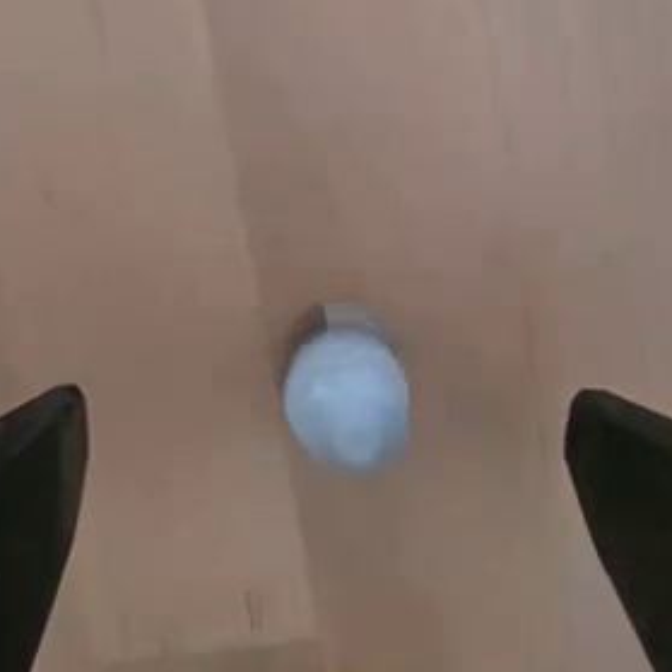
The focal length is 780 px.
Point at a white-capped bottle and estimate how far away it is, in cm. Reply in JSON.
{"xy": [345, 393], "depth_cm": 11.2}
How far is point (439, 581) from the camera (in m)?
0.150
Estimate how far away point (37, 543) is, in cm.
9.7
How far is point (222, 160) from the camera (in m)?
0.139
